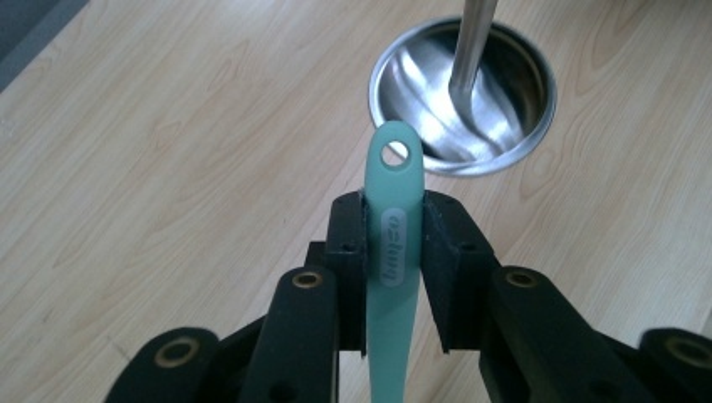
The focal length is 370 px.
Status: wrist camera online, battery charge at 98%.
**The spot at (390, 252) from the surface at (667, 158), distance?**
From the spot at (390, 252) to the surface at (667, 158) it is 26.8 centimetres.

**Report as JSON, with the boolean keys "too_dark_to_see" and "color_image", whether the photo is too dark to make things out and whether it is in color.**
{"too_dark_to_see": false, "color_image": true}

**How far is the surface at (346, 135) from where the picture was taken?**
From the lens, the surface at (346, 135) is about 29.9 centimetres away.

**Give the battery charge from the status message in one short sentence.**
The battery charge is at 98%.

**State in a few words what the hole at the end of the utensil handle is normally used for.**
hanging it up

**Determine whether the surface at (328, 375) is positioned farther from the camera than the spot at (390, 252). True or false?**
False

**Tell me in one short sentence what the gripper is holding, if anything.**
The gripper is holding a teal handle with a hole near its end.

